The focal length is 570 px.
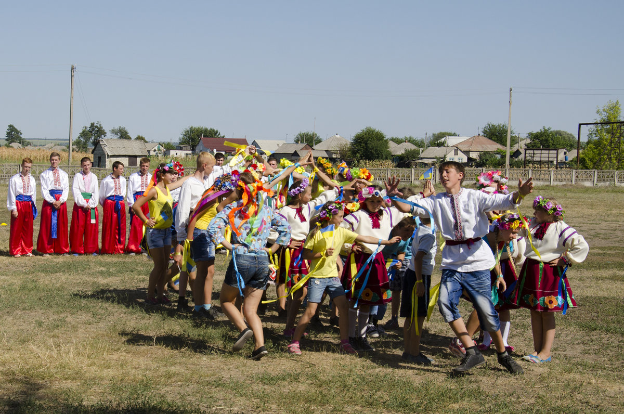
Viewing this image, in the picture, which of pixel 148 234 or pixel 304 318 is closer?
pixel 304 318

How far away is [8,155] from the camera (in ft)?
167

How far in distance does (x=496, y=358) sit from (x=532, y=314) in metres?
0.60

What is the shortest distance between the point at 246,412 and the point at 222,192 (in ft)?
9.06

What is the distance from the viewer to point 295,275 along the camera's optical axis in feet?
22.3

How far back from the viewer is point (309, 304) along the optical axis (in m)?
5.89

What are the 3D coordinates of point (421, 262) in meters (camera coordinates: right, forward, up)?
(1.10, 5.74, -0.56)

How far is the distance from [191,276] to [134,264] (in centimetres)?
368

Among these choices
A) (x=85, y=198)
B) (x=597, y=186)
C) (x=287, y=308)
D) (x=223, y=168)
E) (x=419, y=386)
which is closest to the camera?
(x=419, y=386)

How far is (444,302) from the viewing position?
532 centimetres

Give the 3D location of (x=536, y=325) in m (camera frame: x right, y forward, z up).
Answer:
(2.37, 6.03, -1.25)

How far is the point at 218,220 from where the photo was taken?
5.53 metres

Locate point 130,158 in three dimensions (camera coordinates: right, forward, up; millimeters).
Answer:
(-21700, 68188, 5743)

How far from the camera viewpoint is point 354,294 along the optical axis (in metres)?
6.36

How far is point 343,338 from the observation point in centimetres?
611

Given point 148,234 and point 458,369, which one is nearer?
point 458,369

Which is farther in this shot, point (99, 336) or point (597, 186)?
point (597, 186)

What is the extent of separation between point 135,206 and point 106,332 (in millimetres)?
1809

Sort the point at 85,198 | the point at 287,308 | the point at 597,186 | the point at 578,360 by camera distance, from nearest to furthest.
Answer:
the point at 578,360 → the point at 287,308 → the point at 85,198 → the point at 597,186

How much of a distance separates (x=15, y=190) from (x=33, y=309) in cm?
517

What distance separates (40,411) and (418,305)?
11.6ft

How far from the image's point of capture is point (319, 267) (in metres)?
5.98

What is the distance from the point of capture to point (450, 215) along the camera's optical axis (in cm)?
540
